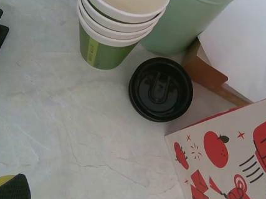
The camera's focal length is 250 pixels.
Prompt: Guess how far the spot at (x=27, y=100) is from the lens.
Response: 31.7 centimeters.

Prompt: distance the loose black lid near (x=160, y=88) and the spot at (x=245, y=32)
Response: 18.0 centimeters.

Prompt: Tell me how far into the scene the spot at (x=212, y=160) sits, measured from the camera.
Response: 25.1 centimeters.

Prompt: I'd like the distance from the camera to the loose black lid near (x=160, y=88).
Response: 35.3 centimeters.

Prompt: Between the spot at (x=260, y=50) and the spot at (x=212, y=160), how far is it?
Response: 24.5 centimeters.

